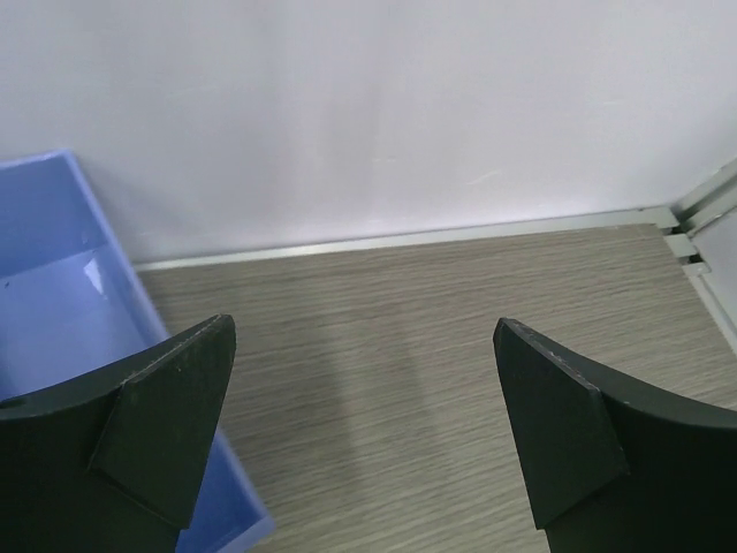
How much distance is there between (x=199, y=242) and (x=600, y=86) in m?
0.238

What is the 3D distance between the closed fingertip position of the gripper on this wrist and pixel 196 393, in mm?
54

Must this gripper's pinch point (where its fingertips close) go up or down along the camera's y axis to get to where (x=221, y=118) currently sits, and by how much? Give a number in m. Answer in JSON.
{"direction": "up", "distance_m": 0.085}

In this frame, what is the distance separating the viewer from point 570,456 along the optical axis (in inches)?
3.72

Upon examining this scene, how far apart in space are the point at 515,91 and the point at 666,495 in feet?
0.680

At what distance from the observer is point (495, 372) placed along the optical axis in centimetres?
26.6

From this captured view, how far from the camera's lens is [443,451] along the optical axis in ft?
0.773

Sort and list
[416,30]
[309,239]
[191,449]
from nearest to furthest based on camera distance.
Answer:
1. [191,449]
2. [416,30]
3. [309,239]

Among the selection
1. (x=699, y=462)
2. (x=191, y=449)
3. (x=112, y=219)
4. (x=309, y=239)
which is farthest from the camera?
(x=309, y=239)

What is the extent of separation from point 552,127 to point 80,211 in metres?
0.252

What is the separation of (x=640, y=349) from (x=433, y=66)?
0.236 m

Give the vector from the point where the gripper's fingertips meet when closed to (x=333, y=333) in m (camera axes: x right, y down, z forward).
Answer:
(-0.018, 0.014, 0.103)

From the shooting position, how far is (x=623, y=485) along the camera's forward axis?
0.075 m

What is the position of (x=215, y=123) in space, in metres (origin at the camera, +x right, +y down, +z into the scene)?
(-0.066, -0.065, 0.192)

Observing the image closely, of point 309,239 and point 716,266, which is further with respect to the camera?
point 716,266

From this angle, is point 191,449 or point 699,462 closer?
point 699,462

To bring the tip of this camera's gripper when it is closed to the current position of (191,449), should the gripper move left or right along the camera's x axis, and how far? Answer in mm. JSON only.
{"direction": "left", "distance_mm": 44}

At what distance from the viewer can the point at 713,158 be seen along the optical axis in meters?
0.357

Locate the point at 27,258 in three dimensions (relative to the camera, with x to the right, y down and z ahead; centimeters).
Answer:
(-16.7, -0.8, 21.7)

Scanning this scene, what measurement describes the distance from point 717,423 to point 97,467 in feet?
0.324

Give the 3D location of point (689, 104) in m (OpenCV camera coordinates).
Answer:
(0.200, -0.108, 0.280)

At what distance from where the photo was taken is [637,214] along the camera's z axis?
39.2cm

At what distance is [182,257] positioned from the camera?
260 mm

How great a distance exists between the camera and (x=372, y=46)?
0.181m

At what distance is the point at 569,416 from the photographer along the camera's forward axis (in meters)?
0.095

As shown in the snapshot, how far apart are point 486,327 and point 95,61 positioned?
0.235m
